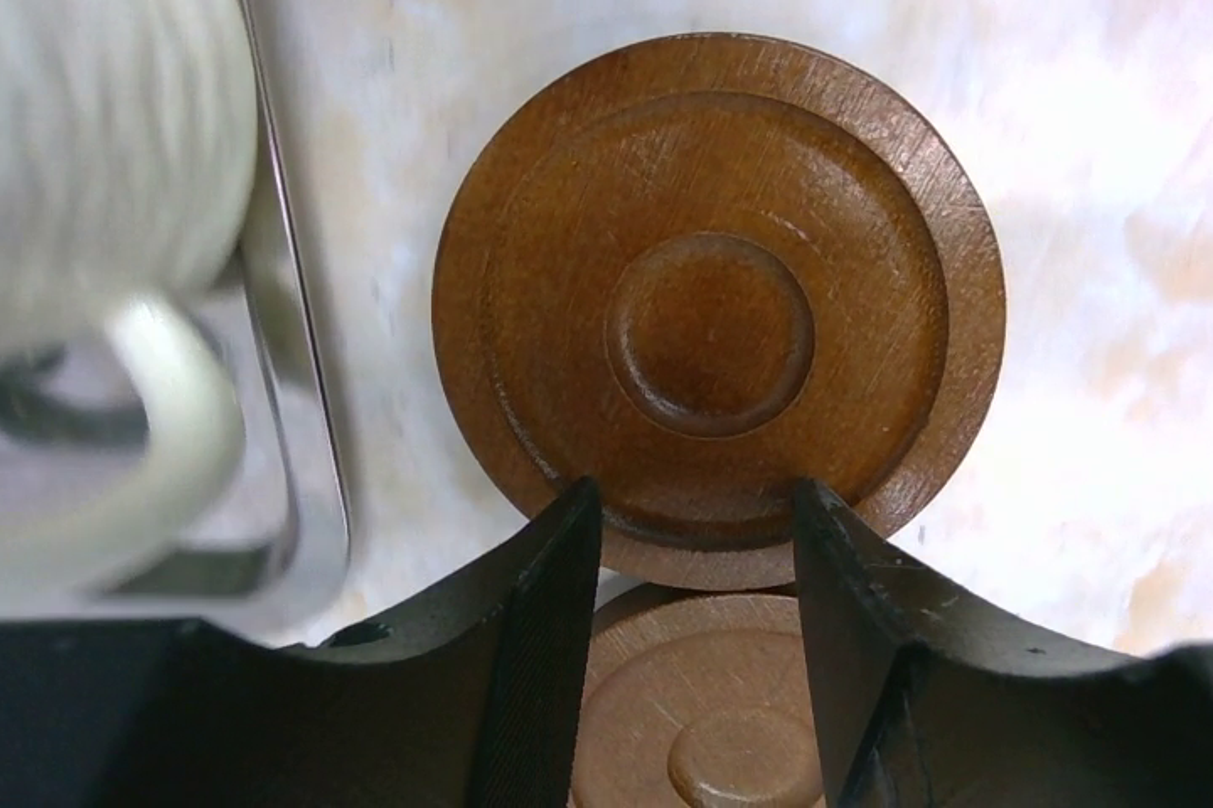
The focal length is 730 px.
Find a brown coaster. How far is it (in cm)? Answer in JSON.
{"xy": [721, 302], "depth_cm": 13.6}
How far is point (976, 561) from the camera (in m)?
0.165
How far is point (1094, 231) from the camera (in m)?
0.138
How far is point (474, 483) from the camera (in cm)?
16.7
